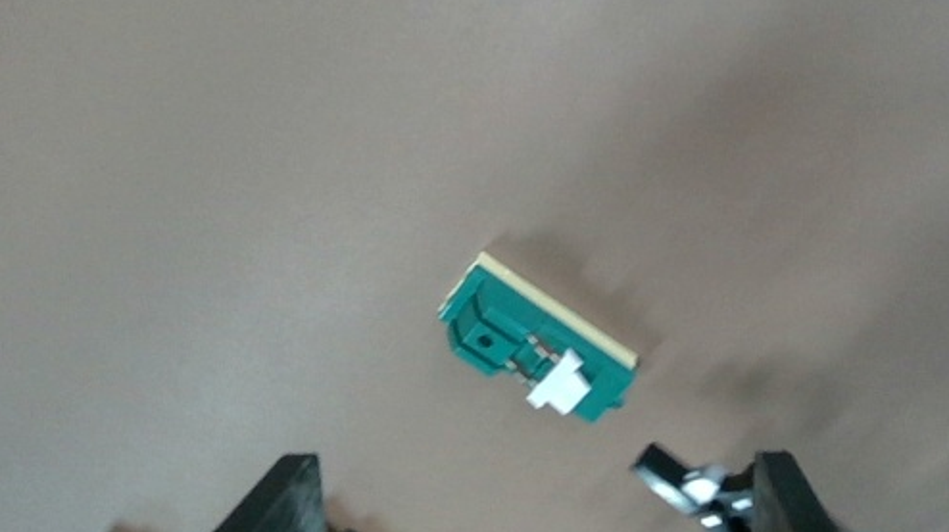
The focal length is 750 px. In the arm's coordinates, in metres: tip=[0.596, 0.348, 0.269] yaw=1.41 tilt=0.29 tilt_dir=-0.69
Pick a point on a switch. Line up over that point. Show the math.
Switch: at (542, 340)
Spot straight below the gripper: (635, 137)
Error right in the image: about -0.050 m
Error up in the image: about -0.115 m
Image right, in the arm's axes = (cos(yaw), sin(yaw)) = (cos(1.41), sin(1.41)) = (0.160, 0.987)
Image up, in the arm's axes = (-sin(yaw), cos(yaw)) = (-0.987, 0.160)
Move = error right * image right + error up * image up = -0.050 * (0.160, 0.987) + (-0.115) * (-0.987, 0.160) = (0.106, -0.068) m
Goal = tip + move = (0.596, 0.348) + (0.106, -0.068) = (0.702, 0.280) m
Length of the move = sqrt(0.106^2 + (-0.068)^2) = 0.126 m
Lined up before the move (within 0.02 m)? 0.126 >= 0.02, so no
